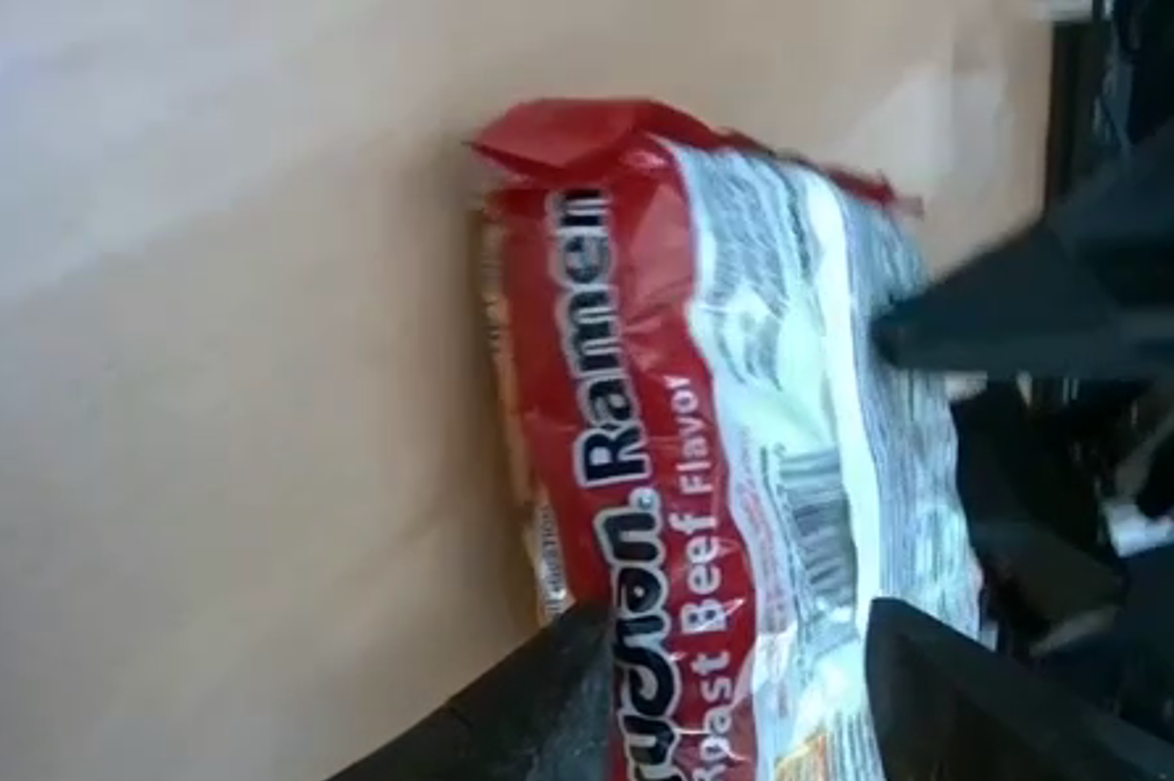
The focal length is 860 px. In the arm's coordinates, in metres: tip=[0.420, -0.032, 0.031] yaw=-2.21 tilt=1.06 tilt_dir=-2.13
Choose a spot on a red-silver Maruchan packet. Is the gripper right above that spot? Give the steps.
Red-silver Maruchan packet: pixel (735, 456)
Where the gripper would land: (736, 631)
Gap right in the image ≈ 0.006 m
Gap up in the image ≈ 0.022 m
Image right, in the arm's axes = (cos(yaw), sin(yaw)) = (cos(-2.21), sin(-2.21)) = (-0.597, -0.803)
Image up, in the arm's axes = (-sin(yaw), cos(yaw)) = (0.803, -0.597)
Move = gap right * image right + gap up * image up = 0.006 * (-0.597, -0.803) + 0.022 * (0.803, -0.597) = (0.014, -0.018) m
Target = tip + move = (0.420, -0.032) + (0.014, -0.018) = (0.434, -0.050) m
Length of the move = sqrt(0.014^2 + (-0.018)^2) = 0.023 m
Lined up (within 0.02 m)? 0.023 >= 0.02, so no
